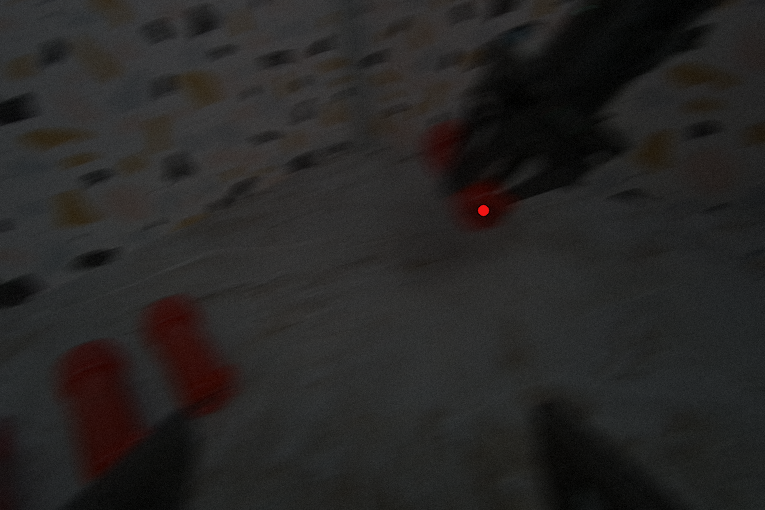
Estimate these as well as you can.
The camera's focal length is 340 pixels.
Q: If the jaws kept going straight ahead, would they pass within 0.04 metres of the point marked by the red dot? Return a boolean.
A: False
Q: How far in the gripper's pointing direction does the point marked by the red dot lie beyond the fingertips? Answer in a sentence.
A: The axial distance from the jaws to the point marked by the red dot is 0.178 metres.
